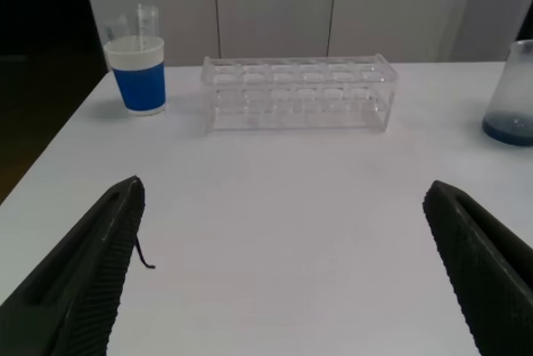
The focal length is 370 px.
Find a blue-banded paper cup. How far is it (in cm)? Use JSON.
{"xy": [136, 55], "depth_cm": 46.4}
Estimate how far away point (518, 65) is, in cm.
40.3
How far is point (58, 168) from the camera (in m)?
0.429
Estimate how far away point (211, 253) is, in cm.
32.6
